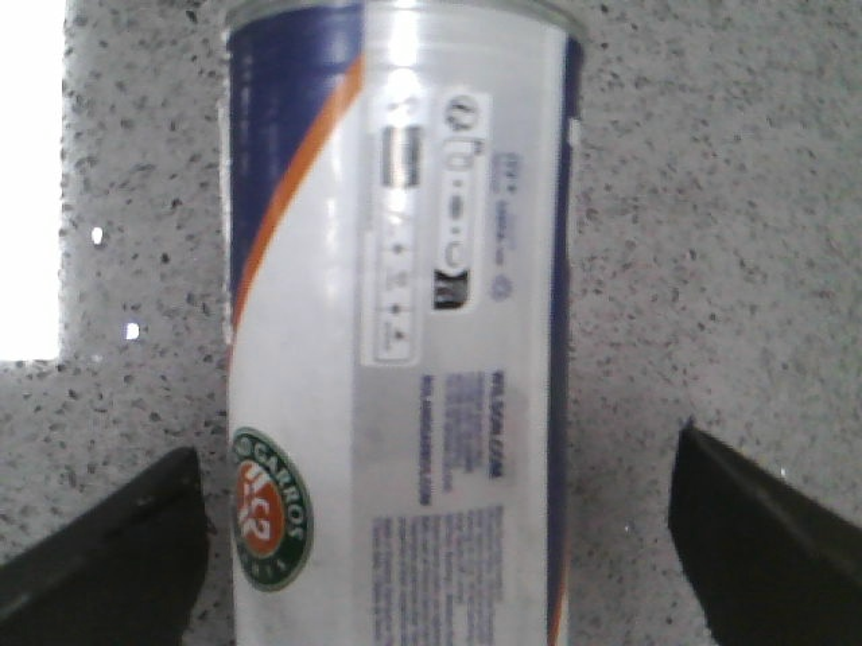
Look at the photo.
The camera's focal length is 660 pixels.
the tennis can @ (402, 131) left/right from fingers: left: 0.6 cm
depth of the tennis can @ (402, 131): 8.8 cm
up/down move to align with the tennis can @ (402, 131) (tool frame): up: 6.2 cm
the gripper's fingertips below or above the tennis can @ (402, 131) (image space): below
